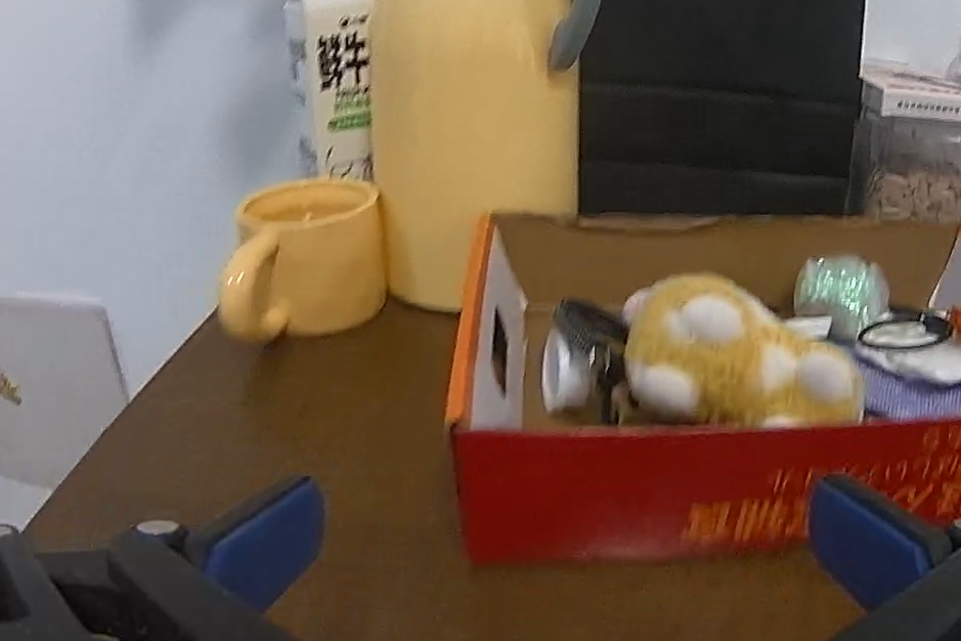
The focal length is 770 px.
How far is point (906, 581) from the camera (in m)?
0.099
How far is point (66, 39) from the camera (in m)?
0.702
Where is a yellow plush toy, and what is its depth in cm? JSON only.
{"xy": [705, 353], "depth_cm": 29.3}
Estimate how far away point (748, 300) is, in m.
0.305
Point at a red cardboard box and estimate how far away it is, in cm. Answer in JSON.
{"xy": [547, 487], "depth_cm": 27.5}
